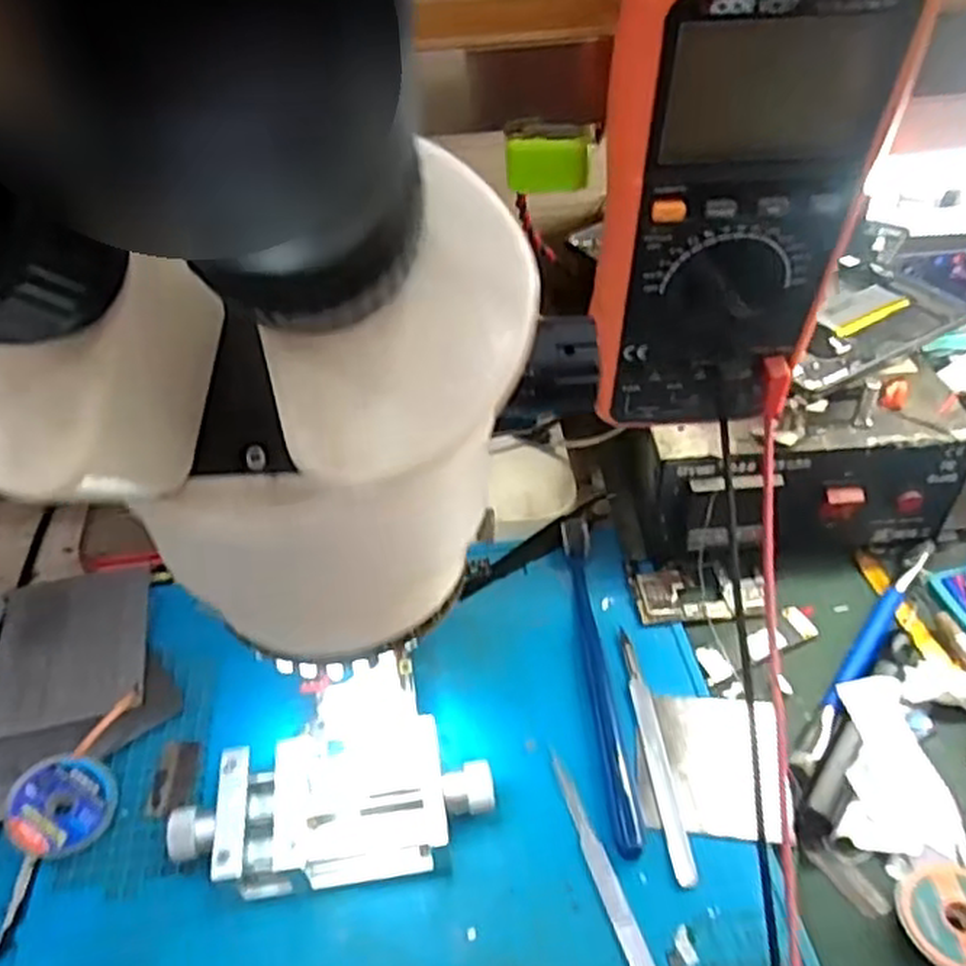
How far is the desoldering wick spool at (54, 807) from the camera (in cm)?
37.7
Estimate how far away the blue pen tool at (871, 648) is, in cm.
41.7
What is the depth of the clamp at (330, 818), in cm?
35.8
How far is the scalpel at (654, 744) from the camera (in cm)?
38.8
